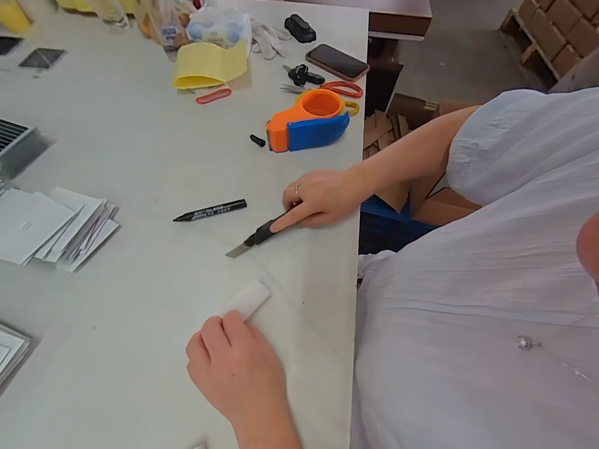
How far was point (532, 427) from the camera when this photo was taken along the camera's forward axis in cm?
15.3

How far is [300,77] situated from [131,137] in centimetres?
41.8

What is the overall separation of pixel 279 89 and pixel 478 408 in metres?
0.62

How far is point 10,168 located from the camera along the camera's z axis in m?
0.44

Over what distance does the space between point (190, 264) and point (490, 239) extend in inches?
15.48

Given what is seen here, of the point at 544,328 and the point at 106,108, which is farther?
the point at 106,108

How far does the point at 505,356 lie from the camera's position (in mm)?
184

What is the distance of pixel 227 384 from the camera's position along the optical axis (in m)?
0.25

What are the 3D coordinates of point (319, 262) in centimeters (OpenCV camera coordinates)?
(3.1, 5.8, 38.7)

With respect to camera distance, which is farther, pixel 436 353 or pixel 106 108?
pixel 106 108

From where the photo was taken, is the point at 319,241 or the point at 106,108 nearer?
the point at 319,241

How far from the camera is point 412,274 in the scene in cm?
29.0

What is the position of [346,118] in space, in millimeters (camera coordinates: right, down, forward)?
(86, -194, 464)

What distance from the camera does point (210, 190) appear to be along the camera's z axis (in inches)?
17.04

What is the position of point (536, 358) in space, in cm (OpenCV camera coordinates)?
(15.8, 9.0, 16.9)

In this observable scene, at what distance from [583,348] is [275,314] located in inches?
11.36

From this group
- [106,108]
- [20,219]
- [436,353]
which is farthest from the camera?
[106,108]

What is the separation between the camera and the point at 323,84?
1.919ft

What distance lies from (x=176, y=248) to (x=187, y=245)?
1.6cm

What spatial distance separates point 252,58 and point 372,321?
65.3 centimetres

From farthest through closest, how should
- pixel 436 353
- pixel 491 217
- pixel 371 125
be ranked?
pixel 371 125
pixel 491 217
pixel 436 353

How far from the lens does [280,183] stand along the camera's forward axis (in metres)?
0.45

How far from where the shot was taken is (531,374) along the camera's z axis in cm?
16.7
